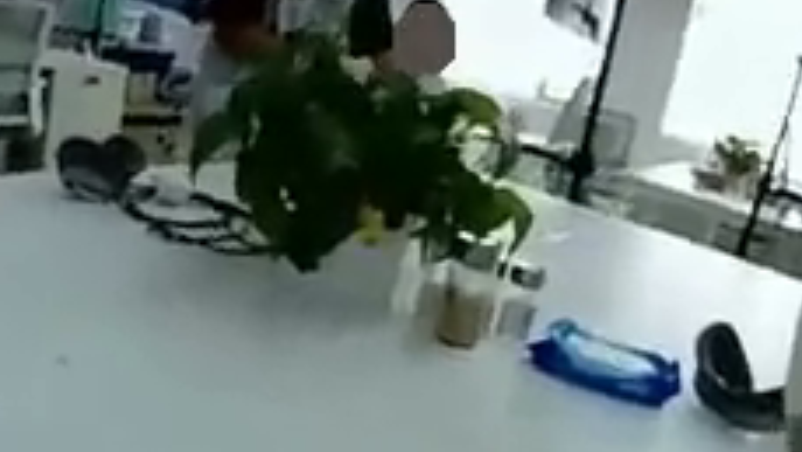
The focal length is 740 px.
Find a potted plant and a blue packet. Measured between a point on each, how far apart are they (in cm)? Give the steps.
Potted plant: at (348, 152), depth ≈ 74.2 cm
Blue packet: at (565, 352), depth ≈ 82.9 cm
Difference across the image ≈ 31.6 cm
Depth difference = 82.9 − 74.2 = 8.7 cm
Straight-line distance = √(difference across the image² + depth difference²) = √(31.6² + 8.7²) = 32.8 cm
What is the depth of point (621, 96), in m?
5.853
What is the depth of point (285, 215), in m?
0.803
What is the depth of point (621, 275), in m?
1.375
